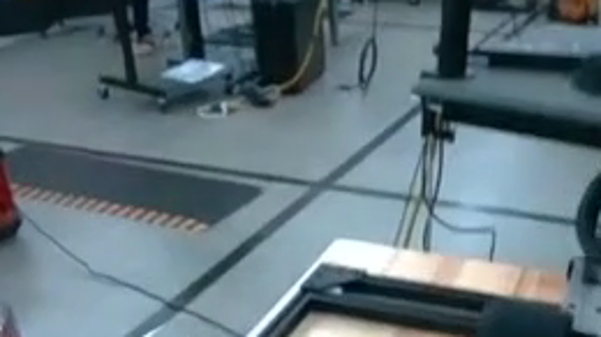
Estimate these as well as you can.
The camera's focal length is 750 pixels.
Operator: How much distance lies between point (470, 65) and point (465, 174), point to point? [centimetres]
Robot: 222.3 cm or so.
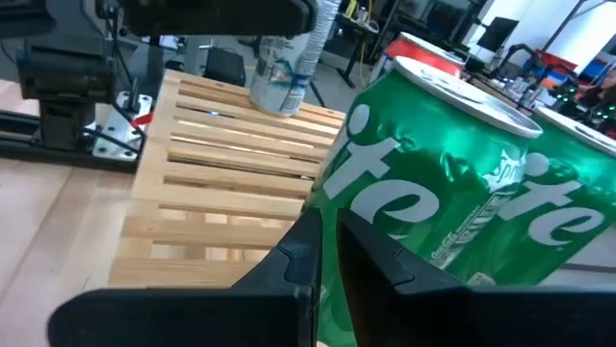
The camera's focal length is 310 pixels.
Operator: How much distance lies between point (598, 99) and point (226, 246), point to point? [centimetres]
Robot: 341.0 cm or so.
